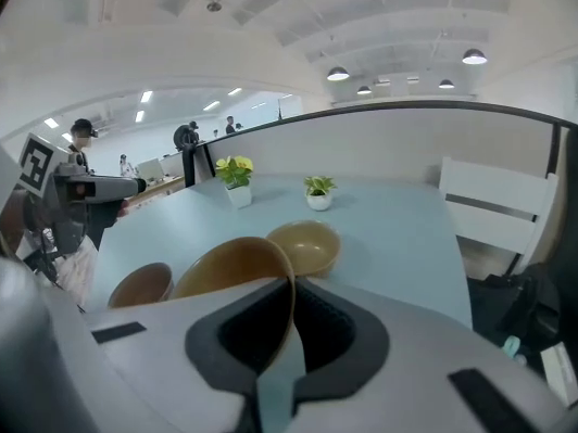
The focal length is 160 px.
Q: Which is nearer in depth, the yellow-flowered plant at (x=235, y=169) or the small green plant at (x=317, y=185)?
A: small green plant
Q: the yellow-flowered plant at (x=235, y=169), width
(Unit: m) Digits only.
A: 0.100
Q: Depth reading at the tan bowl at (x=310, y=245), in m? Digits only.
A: 0.264
